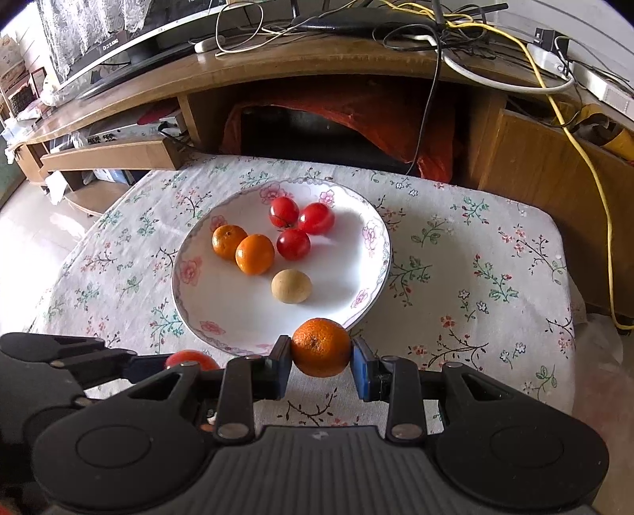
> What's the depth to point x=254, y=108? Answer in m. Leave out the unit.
0.393
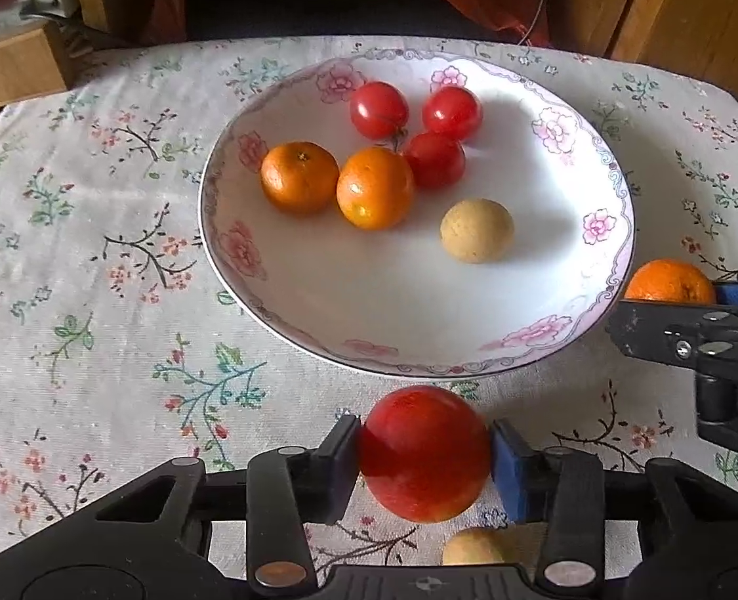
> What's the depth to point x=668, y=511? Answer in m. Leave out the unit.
0.066
